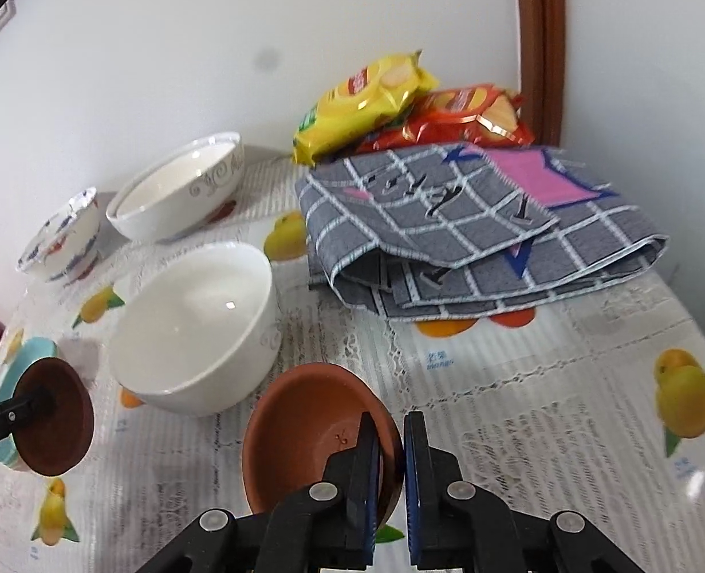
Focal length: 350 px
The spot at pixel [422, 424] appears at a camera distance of 10.1 cm.
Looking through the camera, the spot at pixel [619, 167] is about 34.9 cm away.
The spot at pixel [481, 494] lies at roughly 6.7 cm from the camera.
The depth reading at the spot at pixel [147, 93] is 40.3 cm.
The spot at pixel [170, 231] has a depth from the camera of 35.8 cm.
